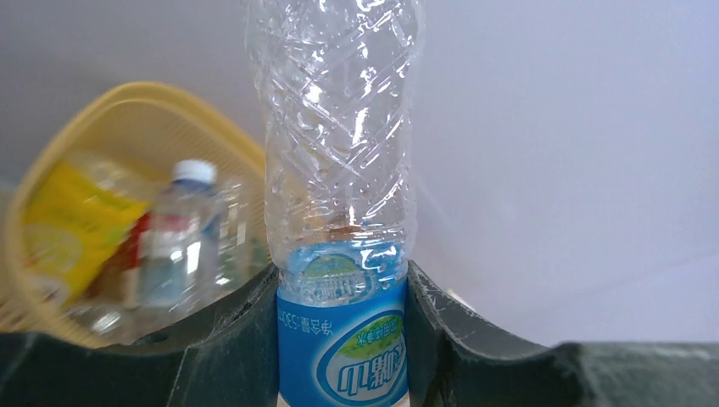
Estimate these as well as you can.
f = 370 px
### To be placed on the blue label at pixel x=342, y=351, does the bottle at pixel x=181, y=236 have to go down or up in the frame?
down

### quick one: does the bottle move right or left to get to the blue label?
right

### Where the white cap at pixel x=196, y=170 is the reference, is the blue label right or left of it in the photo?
right

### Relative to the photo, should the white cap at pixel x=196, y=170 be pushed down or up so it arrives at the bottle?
down

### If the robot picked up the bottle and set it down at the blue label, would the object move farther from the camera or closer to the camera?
closer

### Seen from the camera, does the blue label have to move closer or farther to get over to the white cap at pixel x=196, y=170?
farther

